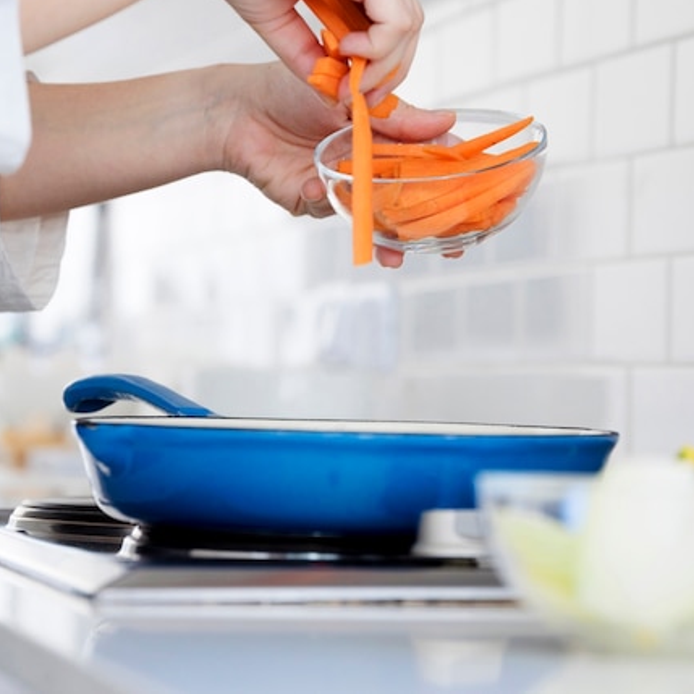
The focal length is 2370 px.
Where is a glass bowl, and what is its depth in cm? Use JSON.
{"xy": [444, 190], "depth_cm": 142.4}
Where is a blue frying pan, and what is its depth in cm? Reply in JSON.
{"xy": [296, 461], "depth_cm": 121.5}
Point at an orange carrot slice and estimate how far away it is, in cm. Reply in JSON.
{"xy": [361, 169], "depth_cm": 138.2}
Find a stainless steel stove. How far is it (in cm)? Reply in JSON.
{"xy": [224, 560], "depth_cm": 123.9}
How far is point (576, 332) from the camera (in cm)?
210.5
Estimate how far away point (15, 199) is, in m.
1.69
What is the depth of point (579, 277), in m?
2.11
